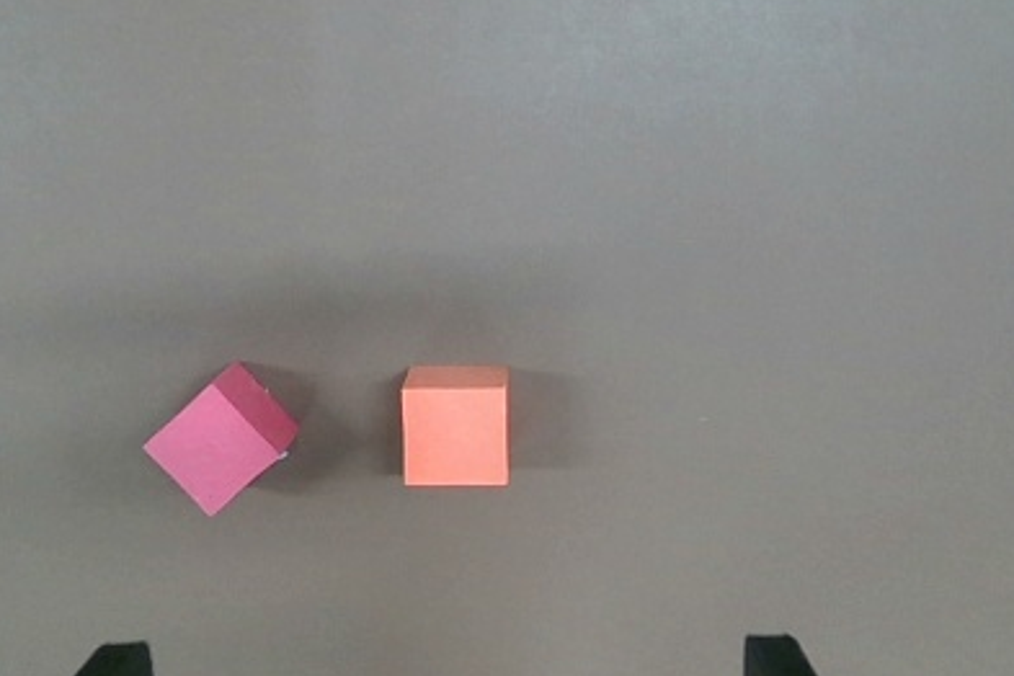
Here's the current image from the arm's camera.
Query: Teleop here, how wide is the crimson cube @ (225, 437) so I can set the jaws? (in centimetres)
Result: The crimson cube @ (225, 437): about 7.6 centimetres.
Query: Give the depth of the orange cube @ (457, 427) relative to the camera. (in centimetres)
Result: The orange cube @ (457, 427) sits about 58.7 centimetres away.
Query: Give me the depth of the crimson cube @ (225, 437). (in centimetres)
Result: The depth is 58.6 centimetres.
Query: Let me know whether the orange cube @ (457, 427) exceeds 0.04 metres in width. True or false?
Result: true
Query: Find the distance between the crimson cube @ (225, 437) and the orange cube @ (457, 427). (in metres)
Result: About 0.136 metres, straight-line.
